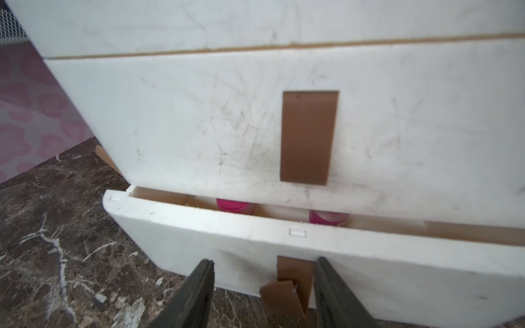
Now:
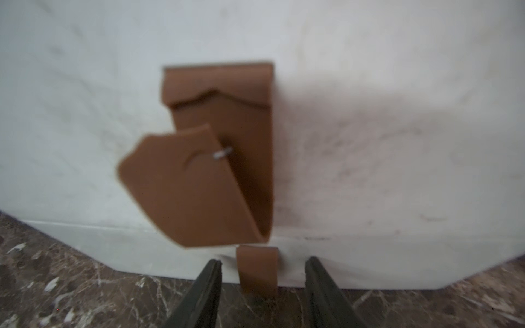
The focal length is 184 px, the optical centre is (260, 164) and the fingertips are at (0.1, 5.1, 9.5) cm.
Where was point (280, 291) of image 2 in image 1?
[306, 308]
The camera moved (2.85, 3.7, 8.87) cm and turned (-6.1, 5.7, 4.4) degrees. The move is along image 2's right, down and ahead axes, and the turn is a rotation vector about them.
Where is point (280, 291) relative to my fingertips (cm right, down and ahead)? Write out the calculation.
Match in image 1: (306, 308)
Lens distortion: small, but non-square pixels can throw off triangulation
Depth ≈ 12.7 cm
Right of the camera ≈ 1.4 cm
Down from the camera ≈ 8.2 cm
From the fingertips = (right, down, depth) - fingertips = (1.4, 8.2, 12.7) - (0.1, 5.1, 9.5) = (1.3, 3.1, 3.2) cm
Is that point where the fingertips would close? no
